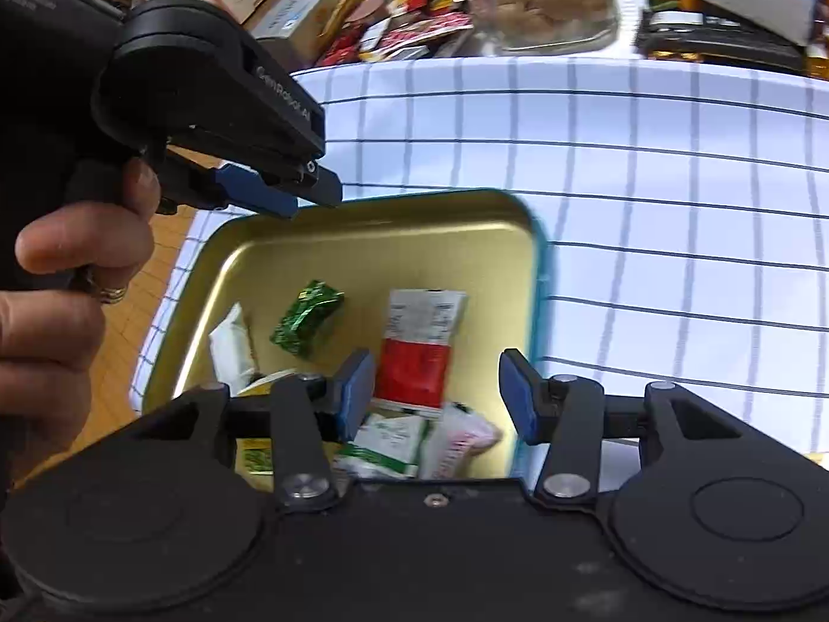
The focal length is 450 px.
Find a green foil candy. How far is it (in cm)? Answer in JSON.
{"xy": [307, 317], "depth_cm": 29.9}
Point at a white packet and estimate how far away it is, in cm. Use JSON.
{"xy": [231, 347], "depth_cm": 30.7}
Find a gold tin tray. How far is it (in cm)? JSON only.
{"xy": [369, 213], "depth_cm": 31.6}
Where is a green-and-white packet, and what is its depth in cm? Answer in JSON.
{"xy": [393, 440], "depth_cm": 22.0}
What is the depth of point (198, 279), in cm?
36.7
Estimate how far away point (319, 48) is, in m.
0.454
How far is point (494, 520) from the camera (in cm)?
5.1
